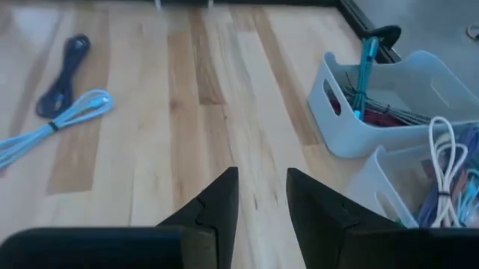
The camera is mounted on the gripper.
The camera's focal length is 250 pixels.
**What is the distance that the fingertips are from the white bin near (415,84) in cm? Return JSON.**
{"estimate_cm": 40.1}

